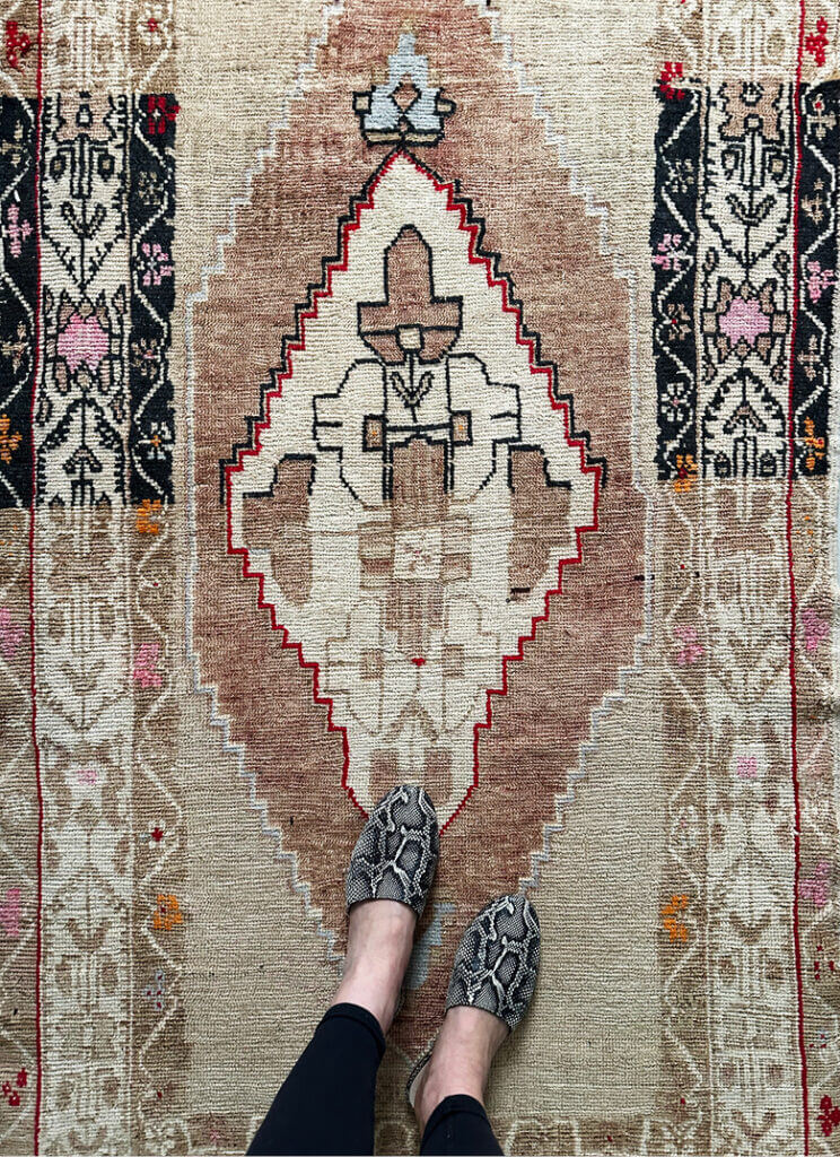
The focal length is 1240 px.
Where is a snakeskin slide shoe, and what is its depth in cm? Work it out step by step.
Pixel: (493, 967)
Edges: (412, 1106), (528, 901)
Apparent size = sqrt((528 - 412)^2 + (1106 - 901)^2) = 236 px
Real size: about 23.0 cm
Distance = focal length * real size / apparent size = 1240 * 23.0 / 236 = 120.8 cm
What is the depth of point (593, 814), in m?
1.232
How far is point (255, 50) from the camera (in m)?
1.253
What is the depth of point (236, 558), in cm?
125.0
